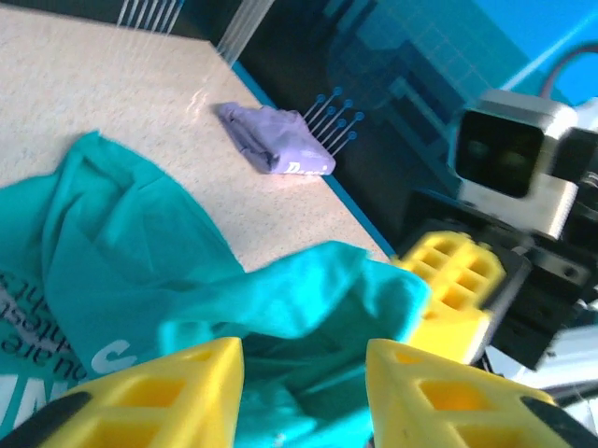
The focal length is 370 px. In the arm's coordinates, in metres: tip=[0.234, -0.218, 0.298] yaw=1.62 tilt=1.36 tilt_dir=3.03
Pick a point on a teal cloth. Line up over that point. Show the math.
Teal cloth: at (121, 277)
Going straight down, the gripper lands: below the picture
Error right in the picture ≈ -0.028 m
Error up in the picture ≈ 0.182 m
Picture right, in the arm's axes = (cos(yaw), sin(yaw)) = (cos(1.62), sin(1.62)) = (-0.049, 0.999)
Picture up, in the arm's axes = (-sin(yaw), cos(yaw)) = (-0.999, -0.049)
Move = error right × picture right + error up × picture up = -0.028 × (-0.049, 0.999) + 0.182 × (-0.999, -0.049) = (-0.180, -0.037) m
Target = tip + move = (0.234, -0.218) + (-0.180, -0.037) = (0.054, -0.255) m
Distance to move = √((-0.180)² + (-0.037)²) = 0.184 m
Lined up to begin with (within 0.02 m)? 0.184 ≥ 0.02, so no
